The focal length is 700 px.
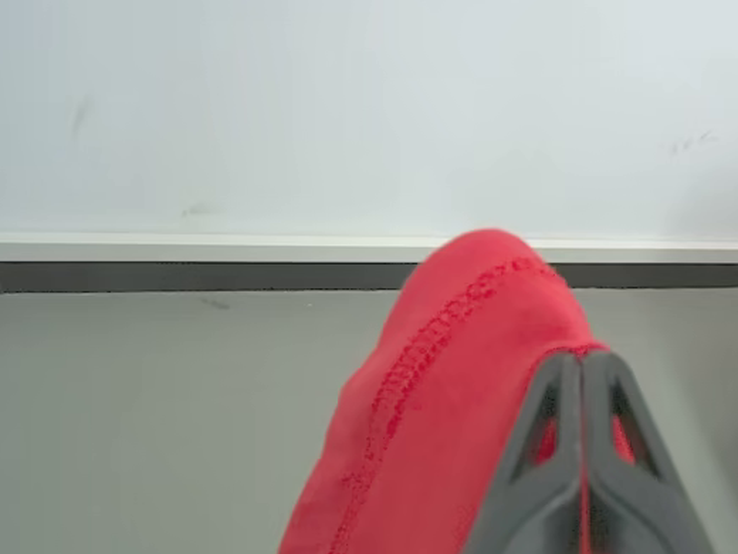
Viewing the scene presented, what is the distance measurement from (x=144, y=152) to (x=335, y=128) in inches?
6.66

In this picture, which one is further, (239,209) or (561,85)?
(239,209)

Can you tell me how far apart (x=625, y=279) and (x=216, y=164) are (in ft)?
1.555

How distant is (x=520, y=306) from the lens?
0.119m

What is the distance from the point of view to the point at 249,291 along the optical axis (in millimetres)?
803

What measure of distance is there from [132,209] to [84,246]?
5.8 centimetres

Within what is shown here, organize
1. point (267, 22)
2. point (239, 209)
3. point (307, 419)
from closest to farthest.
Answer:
point (267, 22) < point (307, 419) < point (239, 209)

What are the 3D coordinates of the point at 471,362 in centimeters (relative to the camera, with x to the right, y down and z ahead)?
(1.8, 1.5, 12.3)

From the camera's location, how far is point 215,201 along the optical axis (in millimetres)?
738

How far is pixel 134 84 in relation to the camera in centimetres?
65.8

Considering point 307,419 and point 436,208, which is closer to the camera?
point 307,419

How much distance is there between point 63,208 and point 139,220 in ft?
0.208

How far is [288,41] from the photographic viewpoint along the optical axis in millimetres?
633

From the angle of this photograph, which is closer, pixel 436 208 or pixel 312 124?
pixel 312 124

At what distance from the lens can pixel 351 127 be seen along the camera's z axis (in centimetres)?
68.7

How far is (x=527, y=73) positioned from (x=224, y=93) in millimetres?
268

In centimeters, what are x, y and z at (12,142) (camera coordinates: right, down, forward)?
(-29.3, -11.3, 69.0)

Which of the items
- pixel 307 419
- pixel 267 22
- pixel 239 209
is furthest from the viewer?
pixel 239 209

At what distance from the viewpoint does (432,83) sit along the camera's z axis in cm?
65.8

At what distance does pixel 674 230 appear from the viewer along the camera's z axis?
782 millimetres

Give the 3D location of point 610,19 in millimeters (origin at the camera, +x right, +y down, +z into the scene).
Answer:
(219, -240, 616)

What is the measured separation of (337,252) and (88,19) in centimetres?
29.0

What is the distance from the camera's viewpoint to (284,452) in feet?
2.133
